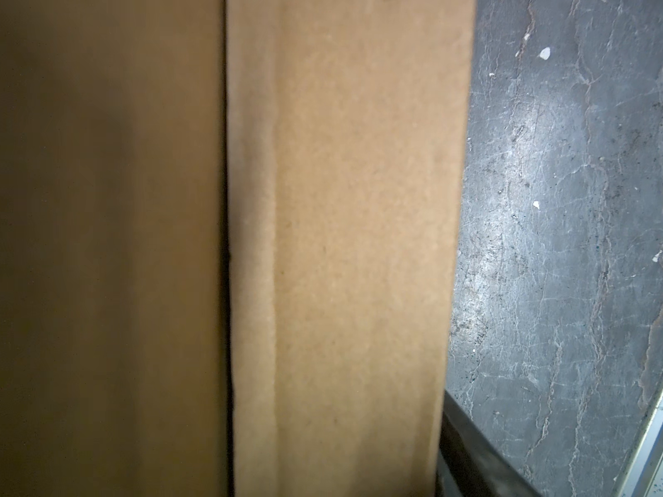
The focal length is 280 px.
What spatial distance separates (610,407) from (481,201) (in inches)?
7.13

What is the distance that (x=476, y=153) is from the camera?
204 mm

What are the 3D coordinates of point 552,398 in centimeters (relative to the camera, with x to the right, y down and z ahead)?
(17.4, 11.0, 22.5)

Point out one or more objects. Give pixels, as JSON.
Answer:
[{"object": "top panel", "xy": [364, 215]}]

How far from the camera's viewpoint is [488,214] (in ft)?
0.69

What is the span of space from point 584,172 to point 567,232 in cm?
4.1

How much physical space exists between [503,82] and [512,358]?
0.642 ft

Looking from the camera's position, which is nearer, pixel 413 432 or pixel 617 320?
pixel 413 432

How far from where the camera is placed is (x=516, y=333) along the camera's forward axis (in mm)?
220

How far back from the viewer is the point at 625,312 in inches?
8.26

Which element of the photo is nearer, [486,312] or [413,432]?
[413,432]

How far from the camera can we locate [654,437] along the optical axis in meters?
0.22

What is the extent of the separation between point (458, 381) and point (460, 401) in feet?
0.05

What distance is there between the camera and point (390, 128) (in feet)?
0.17

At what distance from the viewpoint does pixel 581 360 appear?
0.716ft

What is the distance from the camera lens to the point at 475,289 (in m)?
0.22

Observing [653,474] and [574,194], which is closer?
[574,194]

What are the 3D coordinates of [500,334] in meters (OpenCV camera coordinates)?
(0.132, 0.062, 0.222)
